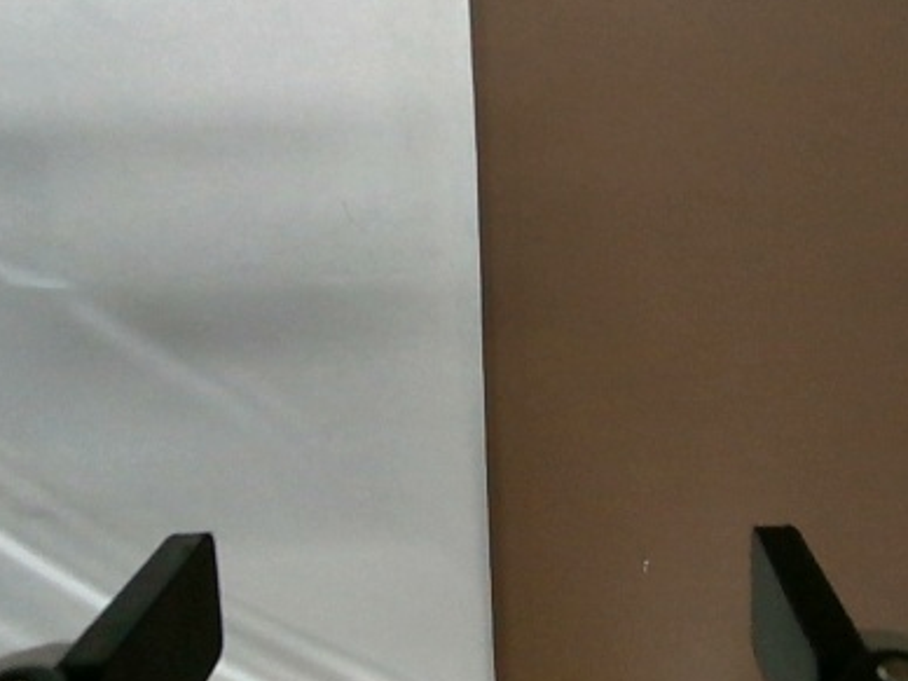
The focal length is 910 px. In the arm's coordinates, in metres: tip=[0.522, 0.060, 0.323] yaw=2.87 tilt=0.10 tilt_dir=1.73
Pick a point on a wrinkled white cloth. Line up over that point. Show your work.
Wrinkled white cloth: at (134, 127)
Spot straight below the gripper: (494, 196)
Gap right in the image ≈ -0.183 m
Gap up in the image ≈ 0.041 m
Image right, in the arm's axes = (cos(yaw), sin(yaw)) = (cos(2.87), sin(2.87)) = (-0.963, 0.268)
Image up, in the arm's axes = (-sin(yaw), cos(yaw)) = (-0.268, -0.963)
Move = gap right · image right + gap up · image up = -0.183 · (-0.963, 0.268) + 0.041 · (-0.268, -0.963) = (0.165, -0.089) m
New position = tip + move = (0.522, 0.060) + (0.165, -0.089) = (0.687, -0.029) m
Distance to move = √(0.165² + (-0.089)²) = 0.187 m
Lined up before moving (within 0.02 m)? 0.187 ≥ 0.02, so no
